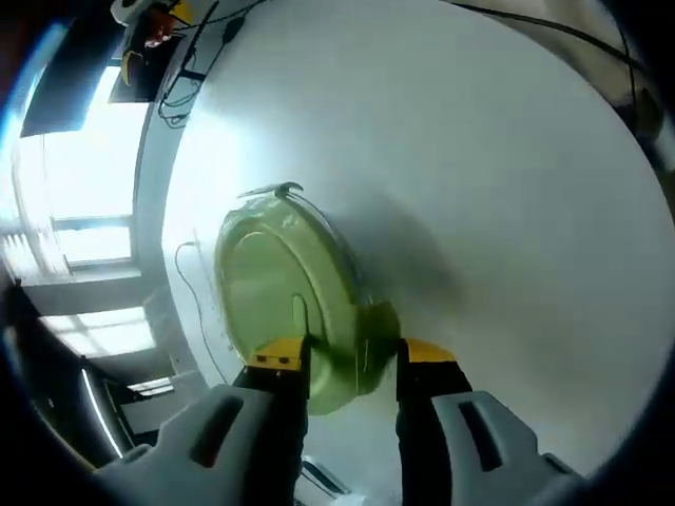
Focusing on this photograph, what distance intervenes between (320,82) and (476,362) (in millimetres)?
287

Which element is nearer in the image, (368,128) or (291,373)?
(291,373)

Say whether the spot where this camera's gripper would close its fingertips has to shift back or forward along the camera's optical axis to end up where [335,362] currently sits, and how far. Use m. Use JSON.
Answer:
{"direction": "back", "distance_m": 0.025}

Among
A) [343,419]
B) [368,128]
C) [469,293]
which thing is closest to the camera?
[469,293]

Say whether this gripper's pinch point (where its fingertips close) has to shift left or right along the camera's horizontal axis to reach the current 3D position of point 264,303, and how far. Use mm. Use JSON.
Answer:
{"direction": "left", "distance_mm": 51}

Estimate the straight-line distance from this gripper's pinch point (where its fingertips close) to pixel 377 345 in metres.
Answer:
0.034

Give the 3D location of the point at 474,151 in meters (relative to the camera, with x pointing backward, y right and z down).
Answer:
(-0.118, 0.084, -0.058)

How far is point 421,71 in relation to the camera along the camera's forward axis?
0.130 m

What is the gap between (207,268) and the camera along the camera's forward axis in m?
0.397

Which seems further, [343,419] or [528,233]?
[343,419]

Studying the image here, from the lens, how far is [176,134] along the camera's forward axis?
91.9cm

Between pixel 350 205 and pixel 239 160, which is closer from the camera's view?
pixel 350 205

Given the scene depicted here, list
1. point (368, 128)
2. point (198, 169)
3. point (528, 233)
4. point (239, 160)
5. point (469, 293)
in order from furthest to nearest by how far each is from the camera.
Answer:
point (198, 169), point (239, 160), point (368, 128), point (469, 293), point (528, 233)

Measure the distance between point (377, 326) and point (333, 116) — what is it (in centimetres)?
17.8

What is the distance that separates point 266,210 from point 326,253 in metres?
0.046

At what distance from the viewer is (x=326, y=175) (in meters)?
0.192

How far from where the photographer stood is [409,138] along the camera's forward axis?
0.144 meters

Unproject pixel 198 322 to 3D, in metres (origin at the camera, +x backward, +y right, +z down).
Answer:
(-0.504, -0.409, 0.229)

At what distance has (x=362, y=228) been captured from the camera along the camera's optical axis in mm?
174

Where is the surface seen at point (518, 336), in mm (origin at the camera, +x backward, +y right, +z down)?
(-104, 116, 64)

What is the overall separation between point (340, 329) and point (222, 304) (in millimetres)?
143

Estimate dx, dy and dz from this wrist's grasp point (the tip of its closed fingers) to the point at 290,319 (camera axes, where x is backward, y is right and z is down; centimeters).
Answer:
(-0.2, -2.9, -0.3)

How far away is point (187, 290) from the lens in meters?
0.549

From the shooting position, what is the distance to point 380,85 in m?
0.153

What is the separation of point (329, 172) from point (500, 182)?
0.451ft

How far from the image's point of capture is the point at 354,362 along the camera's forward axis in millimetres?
94

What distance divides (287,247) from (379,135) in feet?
0.366
